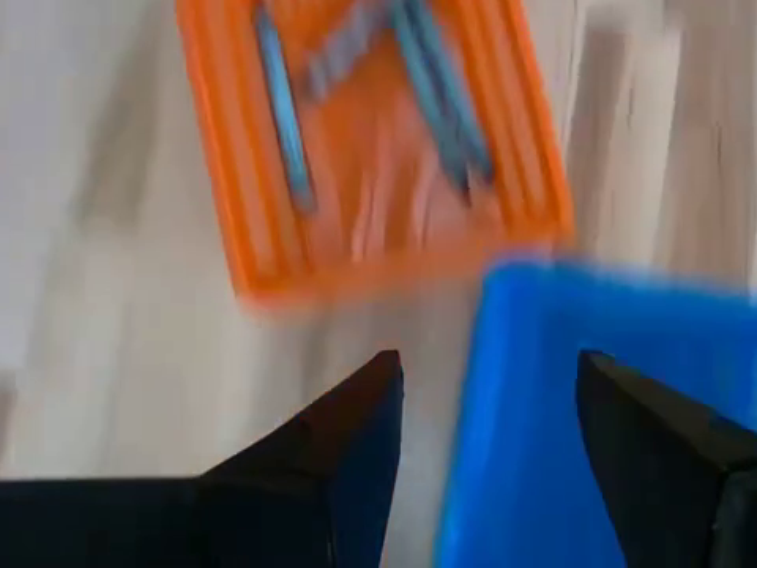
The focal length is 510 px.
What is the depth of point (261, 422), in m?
0.218
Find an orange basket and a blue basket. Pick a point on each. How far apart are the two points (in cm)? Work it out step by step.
Orange basket: at (395, 231), depth ≈ 22.2 cm
Blue basket: at (734, 347), depth ≈ 17.7 cm
Difference in the image plane ≈ 13.1 cm
Depth difference = 22.2 - 17.7 = 4.5 cm
Straight-line distance = √(difference in the image plane² + depth difference²) = √(13.1² + 4.5²) = 13.9 cm
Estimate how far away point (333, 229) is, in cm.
22.2
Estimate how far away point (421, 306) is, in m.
0.221
